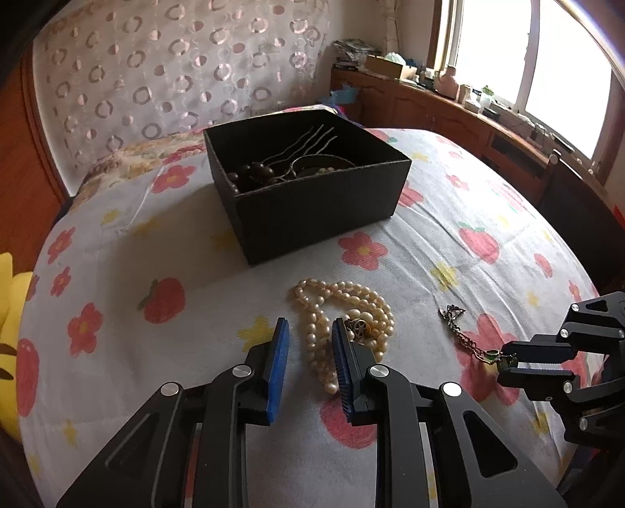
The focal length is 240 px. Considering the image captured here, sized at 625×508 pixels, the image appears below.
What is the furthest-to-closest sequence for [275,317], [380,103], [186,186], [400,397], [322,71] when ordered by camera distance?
[322,71] → [380,103] → [186,186] → [275,317] → [400,397]

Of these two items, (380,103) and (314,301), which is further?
(380,103)

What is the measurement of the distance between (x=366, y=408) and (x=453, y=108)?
151.3cm

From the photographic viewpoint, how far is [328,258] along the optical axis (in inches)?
6.44

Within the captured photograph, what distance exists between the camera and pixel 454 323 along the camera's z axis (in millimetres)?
134

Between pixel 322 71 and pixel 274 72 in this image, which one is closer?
pixel 274 72

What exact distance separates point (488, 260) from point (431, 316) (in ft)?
0.310

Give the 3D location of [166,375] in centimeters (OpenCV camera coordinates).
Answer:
(-8.1, 6.1, 10.6)

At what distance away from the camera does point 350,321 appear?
0.129 metres

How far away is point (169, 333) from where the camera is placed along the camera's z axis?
12.2 cm

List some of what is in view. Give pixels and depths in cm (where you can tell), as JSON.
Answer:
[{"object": "black box", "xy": [313, 195], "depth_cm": 13.4}, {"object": "flowered bedspread", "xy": [129, 242], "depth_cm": 16.5}, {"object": "pearl necklace", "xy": [344, 309]}]

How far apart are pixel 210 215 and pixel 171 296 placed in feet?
0.262

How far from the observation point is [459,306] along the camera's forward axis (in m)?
0.143

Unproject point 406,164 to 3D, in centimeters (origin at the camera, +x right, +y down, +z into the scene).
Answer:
(6.7, -7.2, 15.1)

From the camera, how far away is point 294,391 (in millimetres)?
109

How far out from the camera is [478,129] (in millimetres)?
897

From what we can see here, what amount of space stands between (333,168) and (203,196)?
12.3cm

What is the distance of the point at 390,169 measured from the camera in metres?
0.147
